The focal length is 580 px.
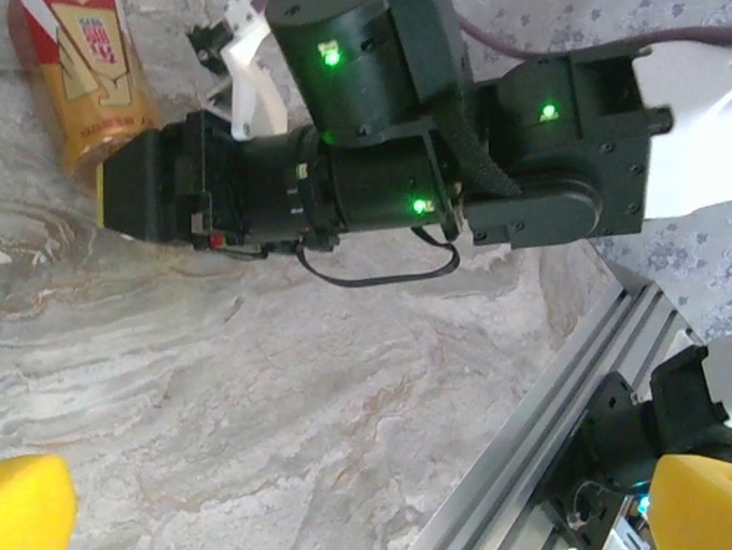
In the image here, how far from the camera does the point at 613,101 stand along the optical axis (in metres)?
0.24

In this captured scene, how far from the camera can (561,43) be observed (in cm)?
71.5

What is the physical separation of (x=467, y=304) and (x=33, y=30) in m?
0.39

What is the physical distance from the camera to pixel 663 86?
0.23 m

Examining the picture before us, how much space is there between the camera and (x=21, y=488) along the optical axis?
8.0 centimetres

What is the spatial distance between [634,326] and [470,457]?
336mm

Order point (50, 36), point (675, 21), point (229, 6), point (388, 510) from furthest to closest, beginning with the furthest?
point (675, 21), point (388, 510), point (50, 36), point (229, 6)

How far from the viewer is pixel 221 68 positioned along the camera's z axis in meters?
0.31

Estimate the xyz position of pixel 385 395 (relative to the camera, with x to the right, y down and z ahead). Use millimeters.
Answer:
(14, 89, 426)

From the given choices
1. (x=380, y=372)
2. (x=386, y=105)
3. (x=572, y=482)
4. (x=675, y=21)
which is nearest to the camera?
(x=386, y=105)

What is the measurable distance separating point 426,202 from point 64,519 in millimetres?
204

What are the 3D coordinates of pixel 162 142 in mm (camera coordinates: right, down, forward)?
(-105, -69, 295)

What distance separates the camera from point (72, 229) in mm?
352

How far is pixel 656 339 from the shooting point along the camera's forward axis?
68.8cm

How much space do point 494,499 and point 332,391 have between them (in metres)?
0.15

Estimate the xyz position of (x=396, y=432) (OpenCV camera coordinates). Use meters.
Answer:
(0.022, 0.113, 0.417)

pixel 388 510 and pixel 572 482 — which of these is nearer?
pixel 388 510

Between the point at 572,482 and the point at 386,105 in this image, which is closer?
the point at 386,105

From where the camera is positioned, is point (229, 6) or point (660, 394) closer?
point (229, 6)

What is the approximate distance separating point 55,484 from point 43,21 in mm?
345

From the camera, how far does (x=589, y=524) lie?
0.46m

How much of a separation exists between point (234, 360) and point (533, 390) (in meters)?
0.28

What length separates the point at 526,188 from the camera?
0.794 ft
